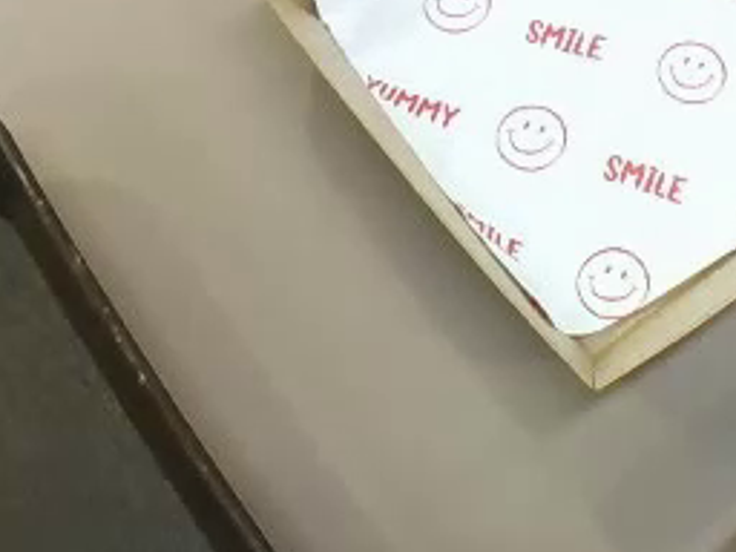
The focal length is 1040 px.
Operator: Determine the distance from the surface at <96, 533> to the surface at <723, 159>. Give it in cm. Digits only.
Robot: 18.2
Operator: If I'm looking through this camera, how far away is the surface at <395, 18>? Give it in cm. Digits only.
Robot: 27.2
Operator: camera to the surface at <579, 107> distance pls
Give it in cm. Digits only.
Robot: 25.7
